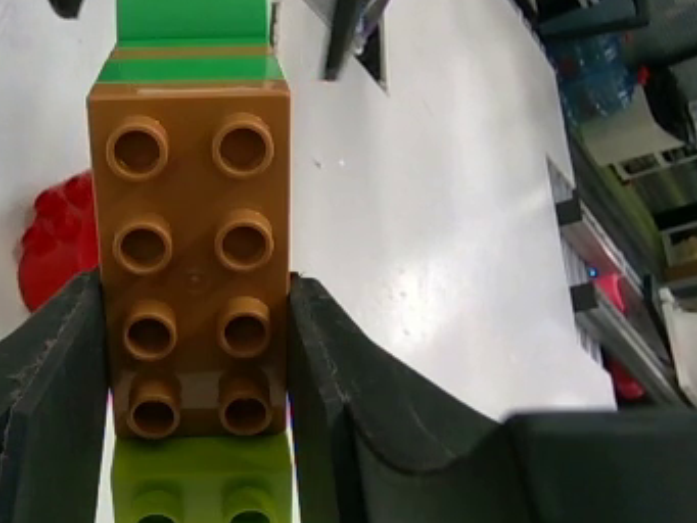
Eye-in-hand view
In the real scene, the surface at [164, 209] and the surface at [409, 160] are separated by 0.492m, point to point.
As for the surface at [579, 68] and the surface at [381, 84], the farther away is the surface at [579, 68].
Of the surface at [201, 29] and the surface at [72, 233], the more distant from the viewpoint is the surface at [72, 233].
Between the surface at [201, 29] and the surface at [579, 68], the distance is 5.050m.
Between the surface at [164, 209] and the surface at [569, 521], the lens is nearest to the surface at [569, 521].
